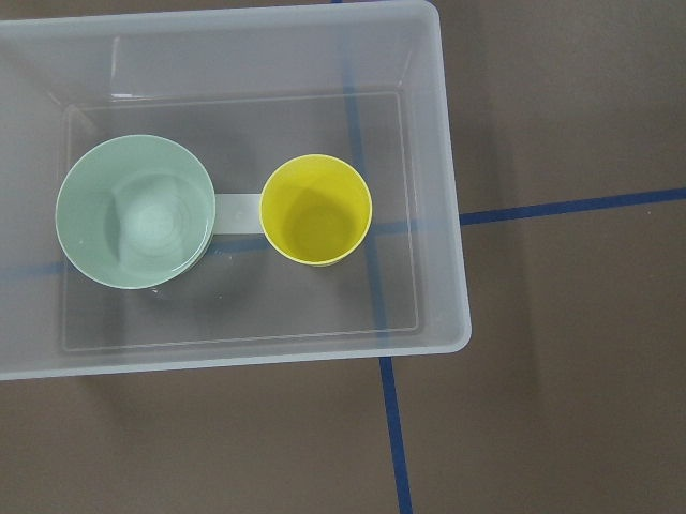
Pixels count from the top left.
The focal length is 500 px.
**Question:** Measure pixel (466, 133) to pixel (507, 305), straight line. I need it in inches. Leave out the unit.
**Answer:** 6.0

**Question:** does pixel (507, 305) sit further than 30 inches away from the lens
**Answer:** nope

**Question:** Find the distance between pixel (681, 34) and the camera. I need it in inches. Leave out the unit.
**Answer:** 17.8

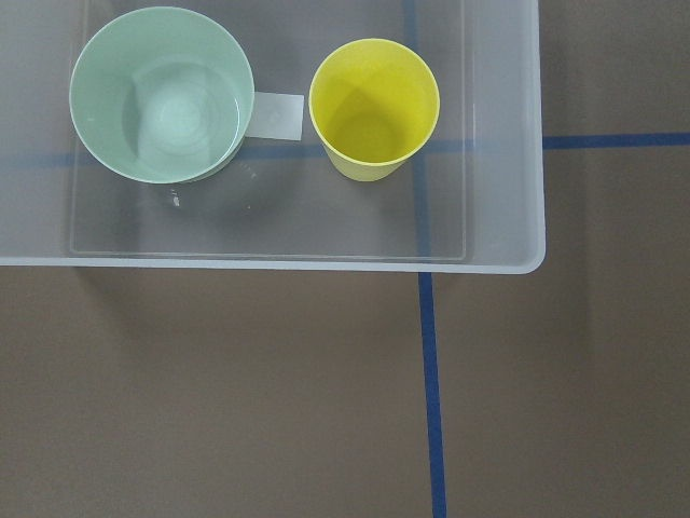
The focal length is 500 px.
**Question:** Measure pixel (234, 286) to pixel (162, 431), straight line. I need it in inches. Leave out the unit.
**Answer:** 4.5

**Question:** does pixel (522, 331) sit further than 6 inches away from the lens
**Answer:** yep

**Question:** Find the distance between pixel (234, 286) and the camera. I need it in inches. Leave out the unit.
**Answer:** 14.4

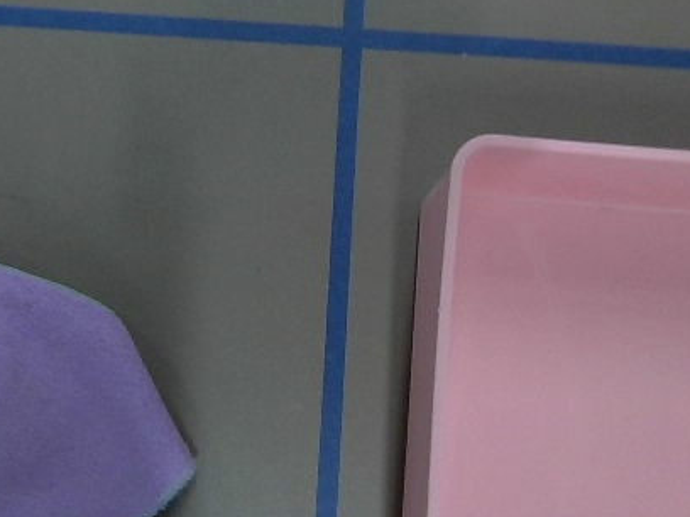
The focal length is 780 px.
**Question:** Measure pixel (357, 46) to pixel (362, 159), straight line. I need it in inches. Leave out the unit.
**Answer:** 2.2

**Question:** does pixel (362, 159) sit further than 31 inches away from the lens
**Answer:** nope

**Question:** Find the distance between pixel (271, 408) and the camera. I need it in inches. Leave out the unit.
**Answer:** 14.9

